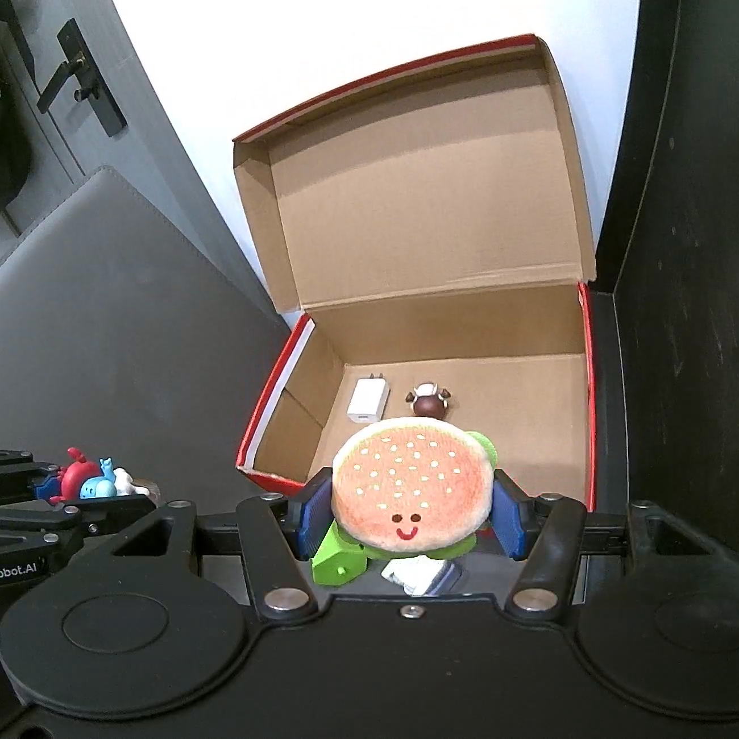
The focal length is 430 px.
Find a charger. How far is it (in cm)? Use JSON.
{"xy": [369, 396], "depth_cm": 48.9}
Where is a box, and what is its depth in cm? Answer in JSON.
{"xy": [416, 208], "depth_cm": 38.5}
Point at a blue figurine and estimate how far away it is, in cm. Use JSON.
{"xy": [98, 486], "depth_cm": 15.9}
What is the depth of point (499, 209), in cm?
35.6
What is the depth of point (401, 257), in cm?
41.2
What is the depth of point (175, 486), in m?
0.366
